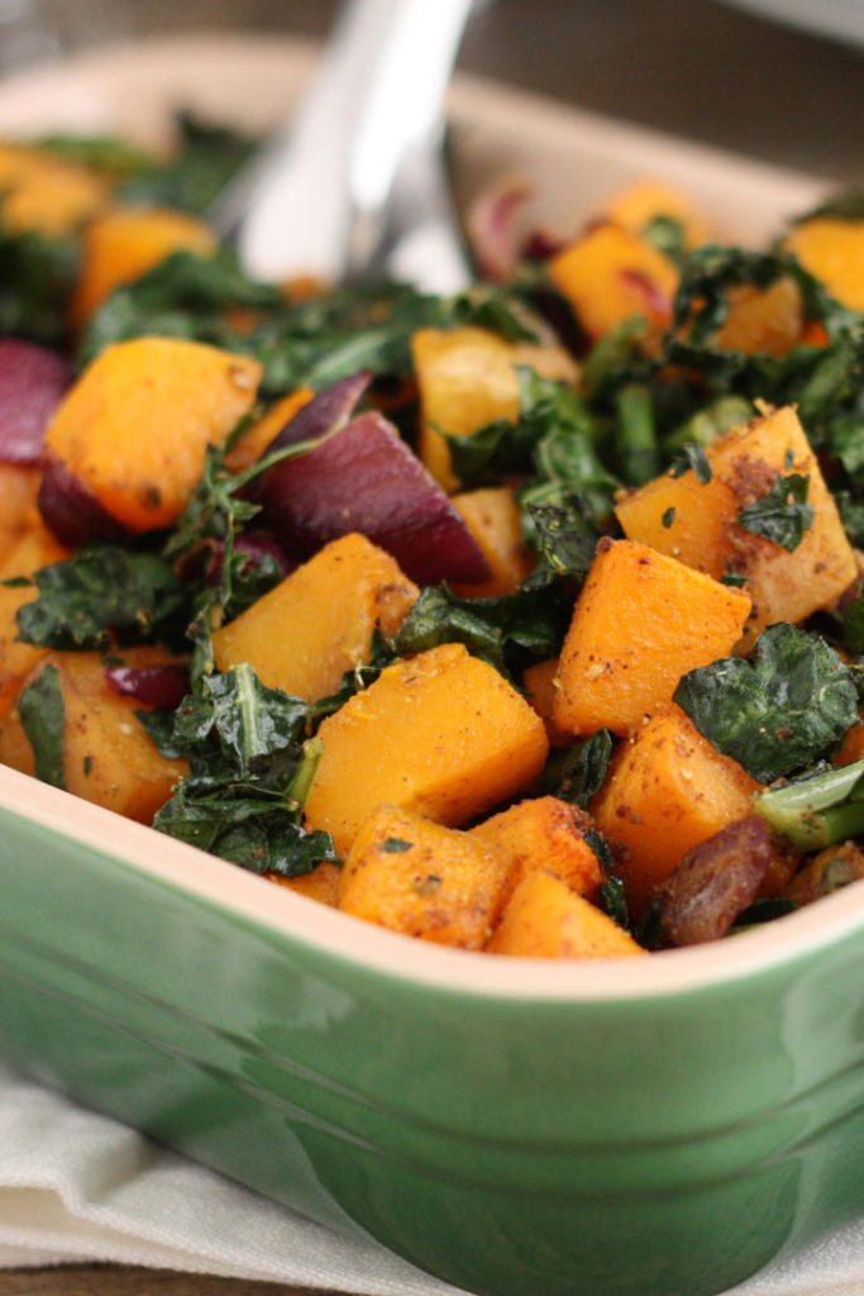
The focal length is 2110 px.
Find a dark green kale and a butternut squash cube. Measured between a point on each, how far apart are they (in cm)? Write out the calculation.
Dark green kale: at (244, 775), depth ≈ 26.1 cm
Butternut squash cube: at (425, 746), depth ≈ 25.4 cm
Difference in the image plane ≈ 2.3 cm
Depth difference = 26.1 − 25.4 = 0.7 cm
Straight-line distance = √(difference in the image plane² + depth difference²) = √(2.3² + 0.7²) = 2.4 cm
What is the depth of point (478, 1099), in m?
0.223
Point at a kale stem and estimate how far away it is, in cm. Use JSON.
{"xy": [636, 434], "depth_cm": 31.1}
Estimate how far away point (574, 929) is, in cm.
22.6
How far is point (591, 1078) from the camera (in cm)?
21.8
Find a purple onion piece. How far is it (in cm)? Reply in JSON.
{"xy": [151, 684], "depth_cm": 28.2}
